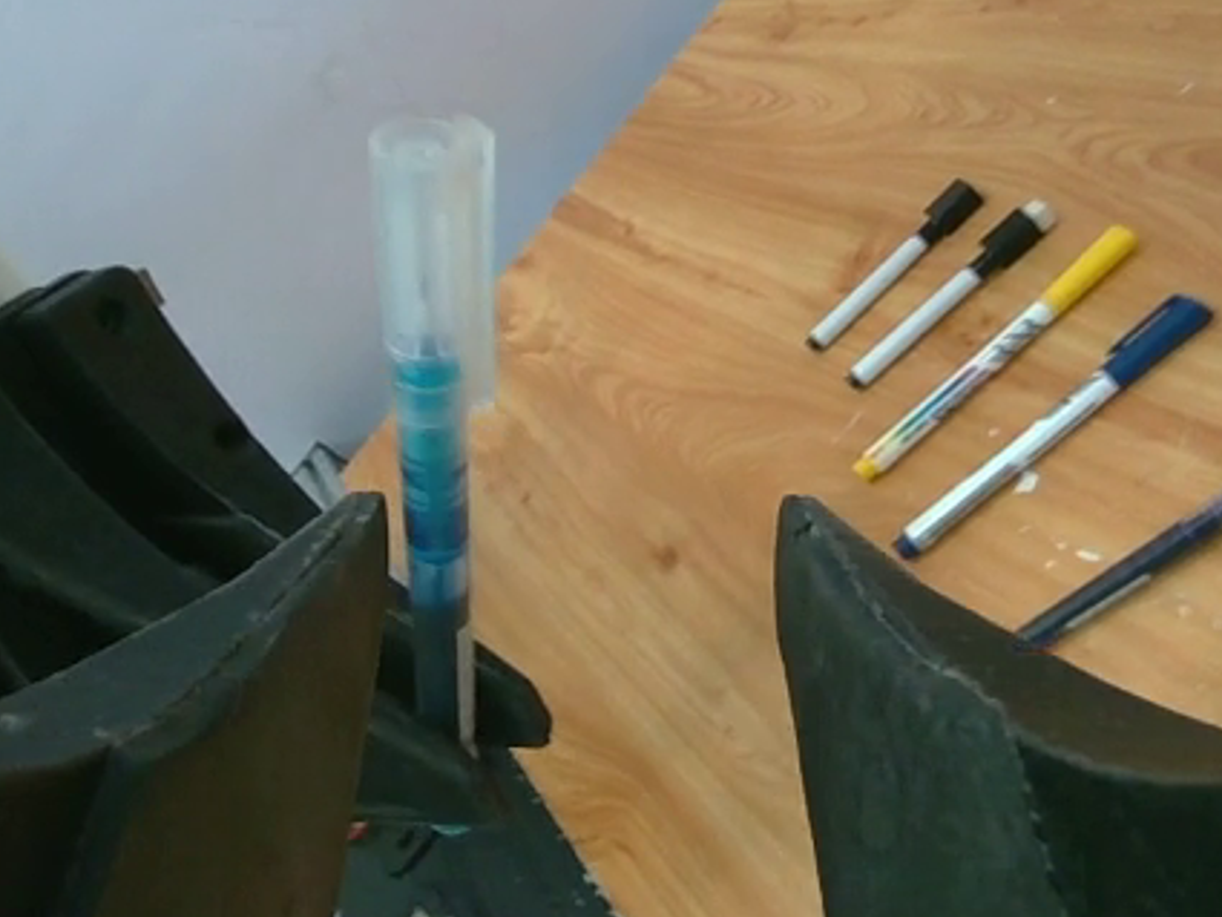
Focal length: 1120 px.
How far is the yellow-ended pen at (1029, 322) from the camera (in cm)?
43.6
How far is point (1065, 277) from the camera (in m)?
0.442
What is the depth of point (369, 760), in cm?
18.7
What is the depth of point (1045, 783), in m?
0.063
